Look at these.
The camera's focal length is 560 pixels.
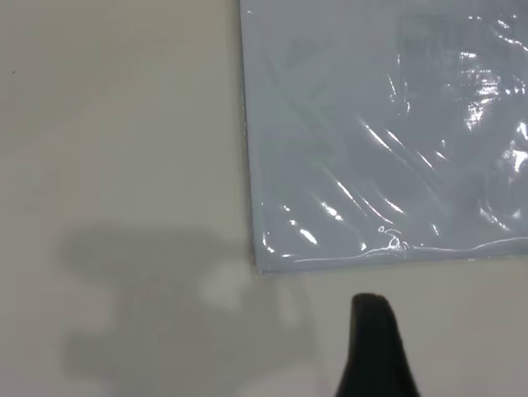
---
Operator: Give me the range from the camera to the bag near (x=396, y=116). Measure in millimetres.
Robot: 401
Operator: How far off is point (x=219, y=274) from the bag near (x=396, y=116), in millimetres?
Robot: 168
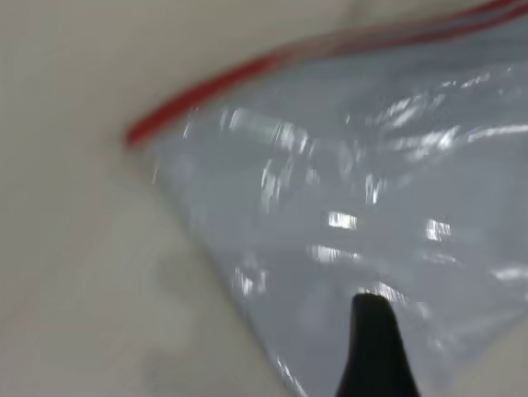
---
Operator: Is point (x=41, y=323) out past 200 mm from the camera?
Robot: Yes
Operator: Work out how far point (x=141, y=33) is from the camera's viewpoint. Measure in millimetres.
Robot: 363
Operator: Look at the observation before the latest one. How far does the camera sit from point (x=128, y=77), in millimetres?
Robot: 366
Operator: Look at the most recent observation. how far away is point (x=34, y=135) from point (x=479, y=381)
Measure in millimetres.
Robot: 311
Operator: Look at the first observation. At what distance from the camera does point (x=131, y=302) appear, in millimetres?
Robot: 351
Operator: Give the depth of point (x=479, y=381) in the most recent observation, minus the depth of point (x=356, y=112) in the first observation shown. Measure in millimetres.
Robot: -53
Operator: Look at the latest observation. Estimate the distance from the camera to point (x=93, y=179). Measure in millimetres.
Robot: 350
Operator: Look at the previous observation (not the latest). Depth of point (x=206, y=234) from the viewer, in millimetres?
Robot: 365
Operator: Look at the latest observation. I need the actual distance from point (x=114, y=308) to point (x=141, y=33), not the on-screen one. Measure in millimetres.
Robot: 172
